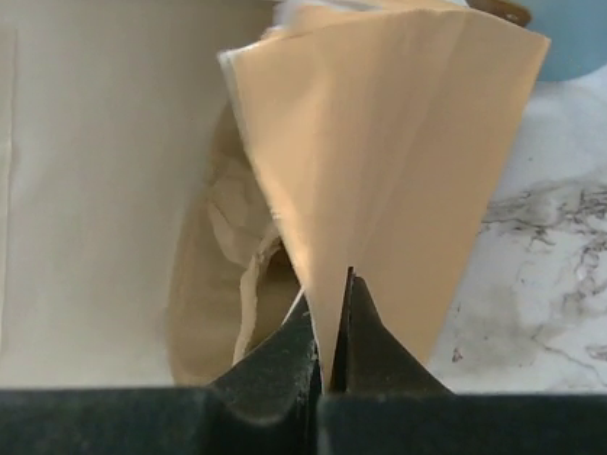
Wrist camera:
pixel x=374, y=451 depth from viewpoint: 3.1 cm
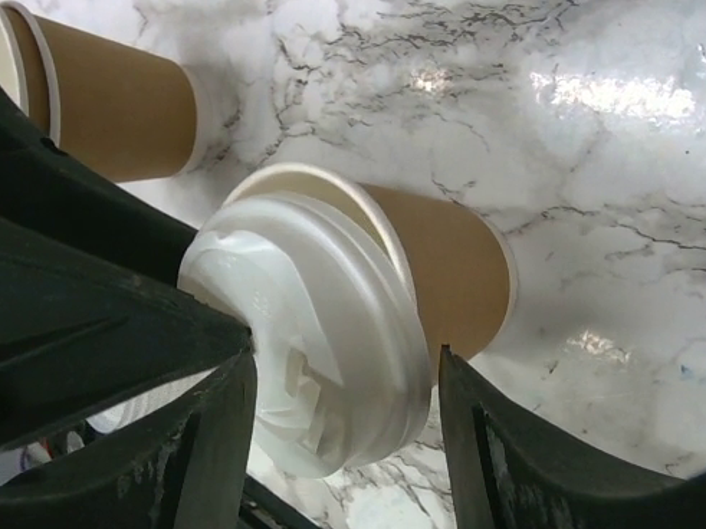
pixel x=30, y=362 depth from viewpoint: 15.5 cm
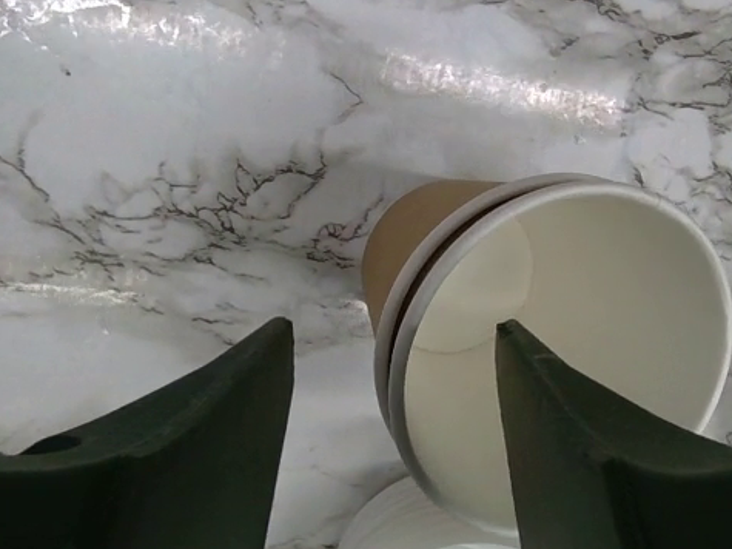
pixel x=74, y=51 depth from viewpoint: 19.2 cm
